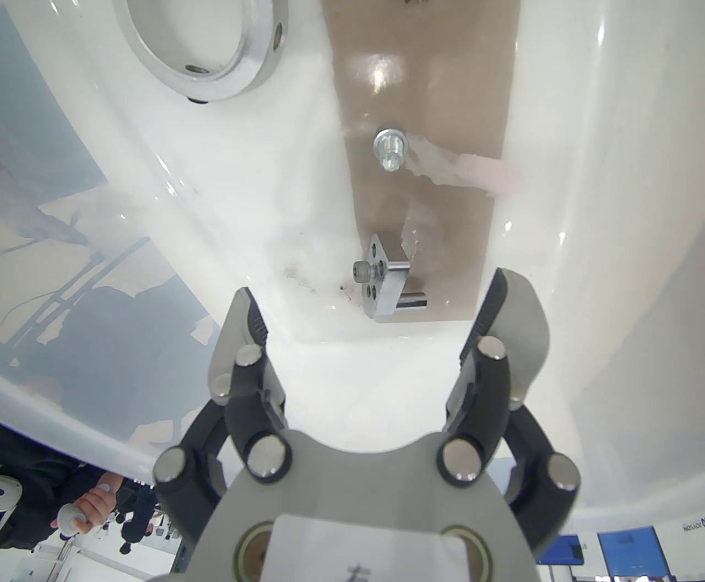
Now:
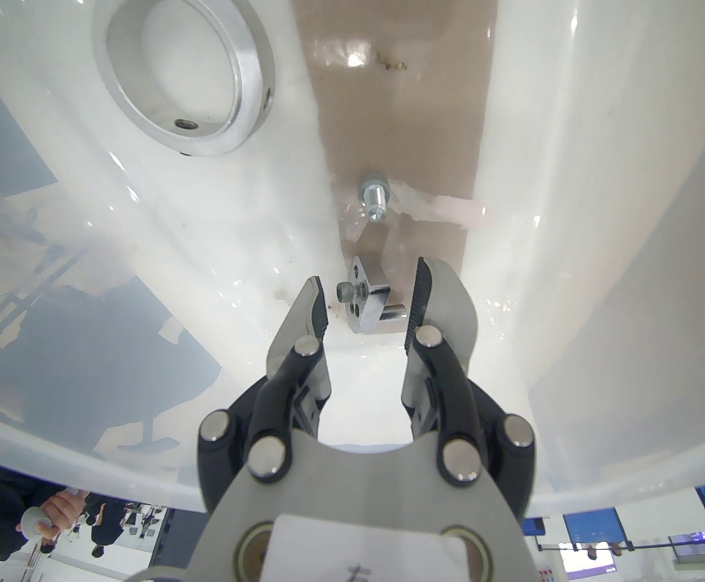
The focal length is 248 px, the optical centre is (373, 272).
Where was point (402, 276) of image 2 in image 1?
[424, 256]
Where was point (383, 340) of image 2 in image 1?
[402, 331]
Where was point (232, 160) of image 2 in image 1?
[244, 114]
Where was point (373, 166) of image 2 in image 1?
[391, 118]
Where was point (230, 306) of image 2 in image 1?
[242, 284]
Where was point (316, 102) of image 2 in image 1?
[330, 42]
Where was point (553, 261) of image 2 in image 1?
[595, 238]
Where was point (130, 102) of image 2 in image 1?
[142, 43]
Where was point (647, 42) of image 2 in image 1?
out of view
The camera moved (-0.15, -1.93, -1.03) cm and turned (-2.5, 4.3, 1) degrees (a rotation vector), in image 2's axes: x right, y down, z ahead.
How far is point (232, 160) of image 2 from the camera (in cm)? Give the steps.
Same point in image 1: (244, 114)
Lens distortion: small
Corrected for the turn = (244, 114) rotated by (2.5, -4.3, -1) degrees = (212, 93)
Disparity in y = 93 - 160 = -67 px
Pixels from centre = 93 - 272 = -179 px
Depth = (focal length * move down - pixels from centre * move ahead) / disparity = (248 * (-1.93) - (-179) * (-1.03)) / (-67) = (-478.64 - 184.37) / (-67) = -663.01 / (-67) = 9.9 cm
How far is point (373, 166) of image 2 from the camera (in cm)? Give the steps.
Same point in image 1: (391, 118)
Lens distortion: small
Corrected for the turn = (391, 118) rotated by (2.5, -4.3, -1) degrees = (370, 103)
Disparity in y = 103 - 166 = -63 px
Pixels from centre = 103 - 272 = -169 px
Depth = (focal length * move down - pixels from centre * move ahead) / disparity = (248 * (-1.93) - (-169) * (-1.03)) / (-63) = (-478.64 - 174.07) / (-63) = -652.71 / (-63) = 10.4 cm
